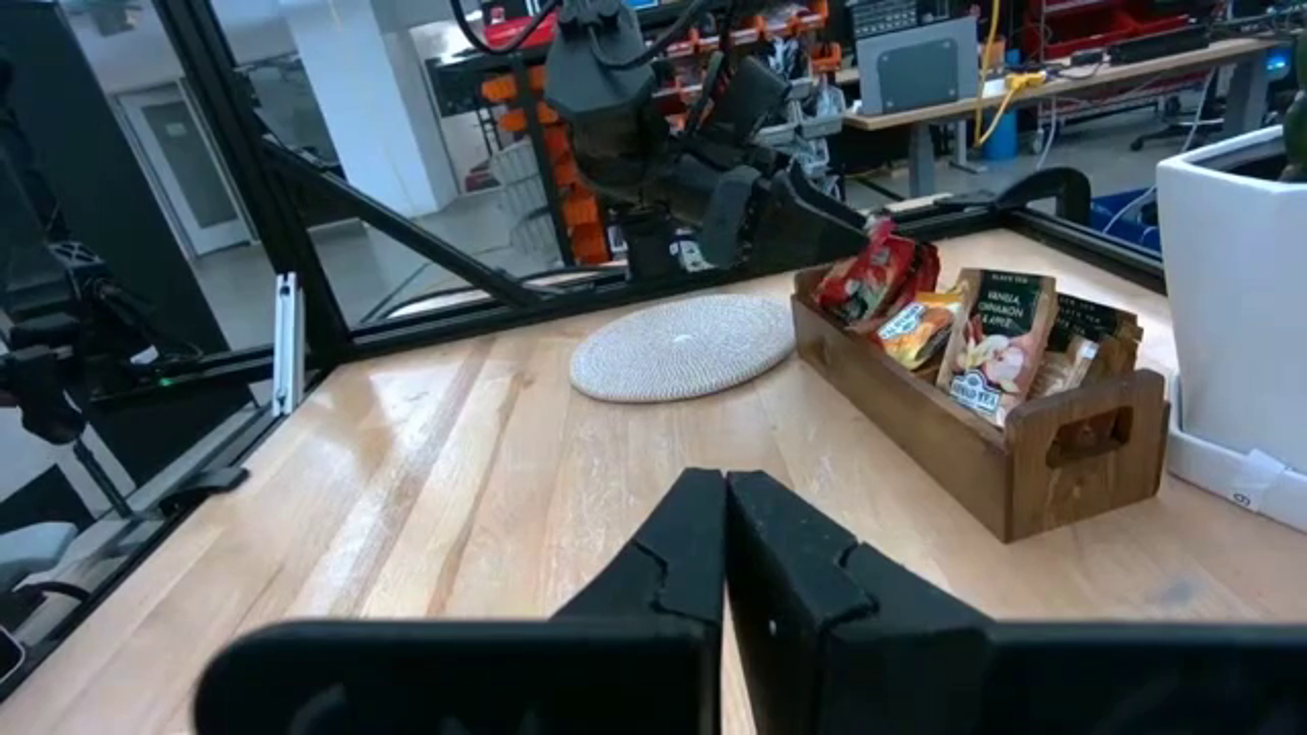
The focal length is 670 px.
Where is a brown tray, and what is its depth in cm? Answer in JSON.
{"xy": [1042, 472], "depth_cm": 28.4}
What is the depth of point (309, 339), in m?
0.673
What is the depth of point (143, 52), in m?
3.264
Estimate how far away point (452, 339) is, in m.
0.703
